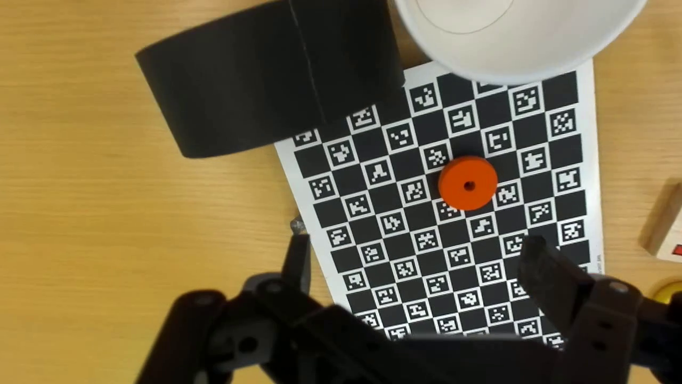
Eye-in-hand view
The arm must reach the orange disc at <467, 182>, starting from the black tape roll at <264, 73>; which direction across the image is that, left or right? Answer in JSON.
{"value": "right"}

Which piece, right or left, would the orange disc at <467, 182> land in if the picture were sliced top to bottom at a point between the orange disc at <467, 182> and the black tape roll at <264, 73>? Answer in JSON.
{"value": "right"}

